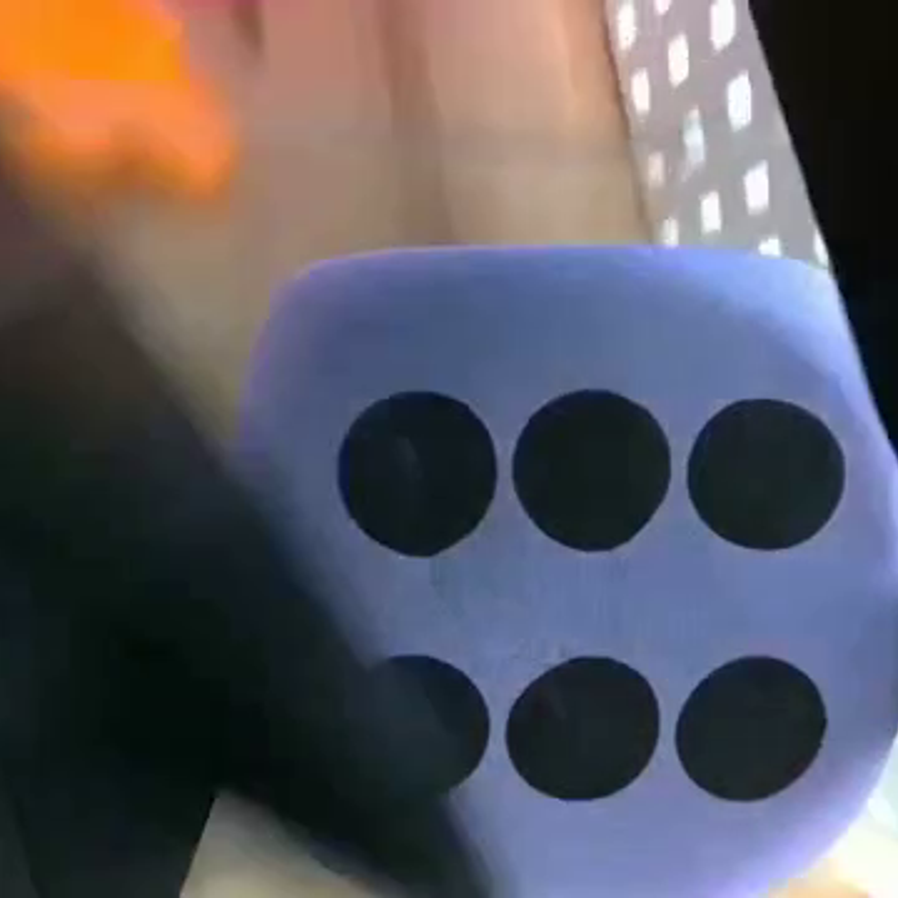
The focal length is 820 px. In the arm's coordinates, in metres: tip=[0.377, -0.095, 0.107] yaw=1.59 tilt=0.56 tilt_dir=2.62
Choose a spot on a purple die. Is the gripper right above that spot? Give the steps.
Purple die: pixel (572, 599)
Going straight down, the gripper lands at: (583, 584)
Error right in the image ~ -0.008 m
Error up in the image ~ -0.001 m
Image right, in the arm's axes = (cos(yaw), sin(yaw)) = (cos(1.59), sin(1.59)) = (-0.019, 1.000)
Image up, in the arm's axes = (-sin(yaw), cos(yaw)) = (-1.000, -0.019)
Move = error right * image right + error up * image up = -0.008 * (-0.019, 1.000) + (-0.001) * (-1.000, -0.019) = (0.001, -0.008) m
Goal = tip + move = (0.377, -0.095) + (0.001, -0.008) = (0.378, -0.103) m
Distance to move = sqrt(0.001**2 + (-0.008)**2) = 0.008 m
Lined up (within 0.02 m)? 0.008 < 0.02, so yes
